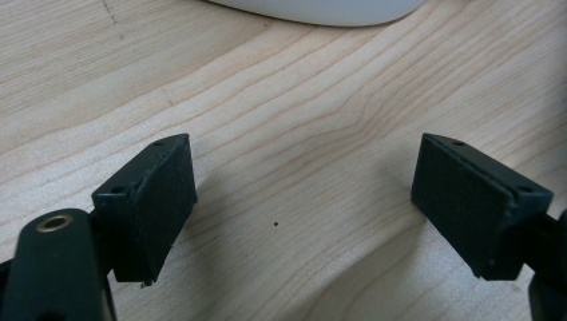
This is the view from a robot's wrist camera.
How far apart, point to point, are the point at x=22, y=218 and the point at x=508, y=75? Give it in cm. 20cm or so.
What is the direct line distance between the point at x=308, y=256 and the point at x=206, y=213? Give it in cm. 4cm
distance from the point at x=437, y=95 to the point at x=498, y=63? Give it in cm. Estimated: 4cm.
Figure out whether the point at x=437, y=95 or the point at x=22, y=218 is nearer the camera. The point at x=22, y=218, by the look of it.
